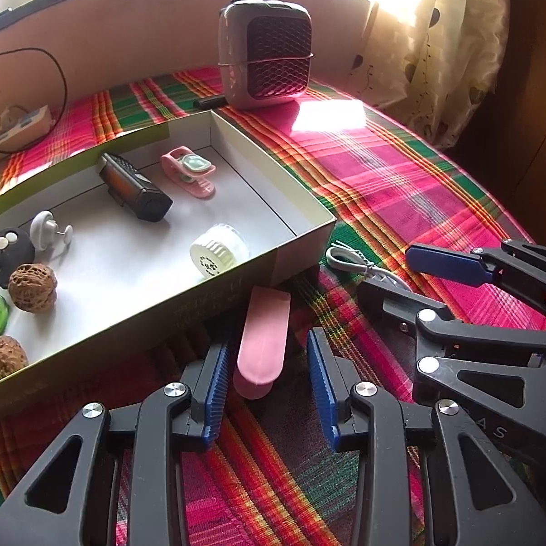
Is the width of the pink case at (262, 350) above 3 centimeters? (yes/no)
no
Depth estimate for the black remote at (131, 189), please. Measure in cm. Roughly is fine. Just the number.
15
